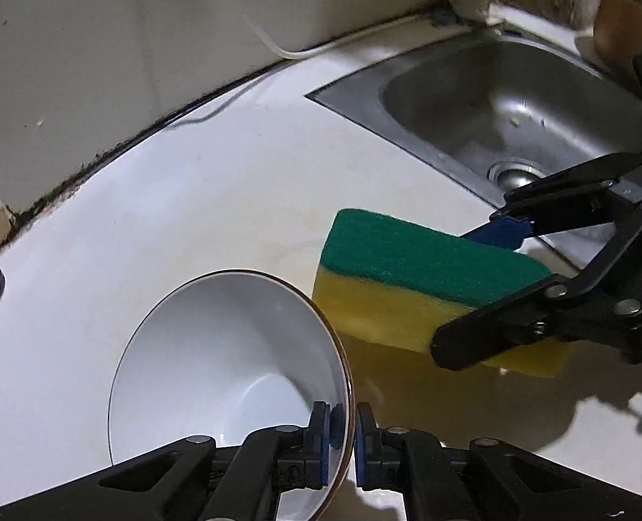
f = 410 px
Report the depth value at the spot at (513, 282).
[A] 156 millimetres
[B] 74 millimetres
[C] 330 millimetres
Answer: [A]
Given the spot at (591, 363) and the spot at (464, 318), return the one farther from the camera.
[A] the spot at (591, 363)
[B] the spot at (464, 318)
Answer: [A]
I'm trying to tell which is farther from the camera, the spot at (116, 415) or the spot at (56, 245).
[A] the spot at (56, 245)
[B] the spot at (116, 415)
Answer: [A]
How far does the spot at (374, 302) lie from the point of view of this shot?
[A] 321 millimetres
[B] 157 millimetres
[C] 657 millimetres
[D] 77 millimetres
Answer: [B]
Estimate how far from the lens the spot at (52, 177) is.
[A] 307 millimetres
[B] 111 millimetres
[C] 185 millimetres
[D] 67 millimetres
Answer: [A]
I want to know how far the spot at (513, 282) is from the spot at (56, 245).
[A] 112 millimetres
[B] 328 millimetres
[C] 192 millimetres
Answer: [B]
